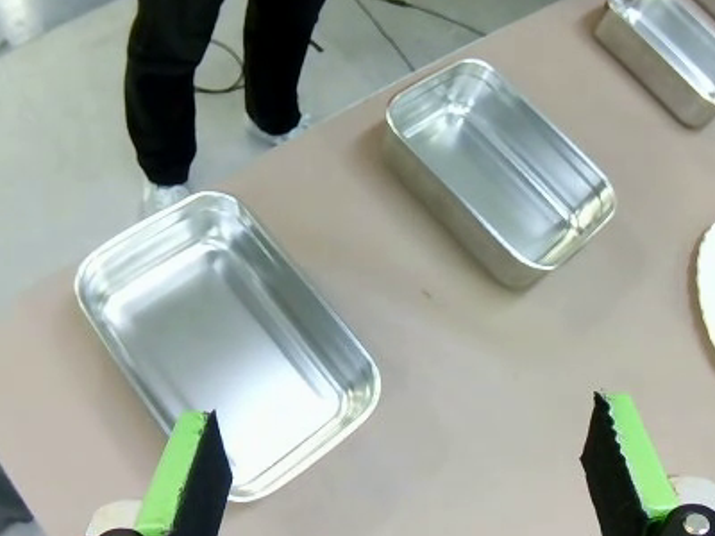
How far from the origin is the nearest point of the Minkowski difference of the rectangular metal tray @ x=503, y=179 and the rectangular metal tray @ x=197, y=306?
12.7 cm
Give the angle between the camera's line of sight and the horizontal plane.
62 deg
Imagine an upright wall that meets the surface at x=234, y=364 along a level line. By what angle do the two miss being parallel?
89 deg
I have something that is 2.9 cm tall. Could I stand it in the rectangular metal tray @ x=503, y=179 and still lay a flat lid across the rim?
yes
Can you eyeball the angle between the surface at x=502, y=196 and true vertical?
90 deg
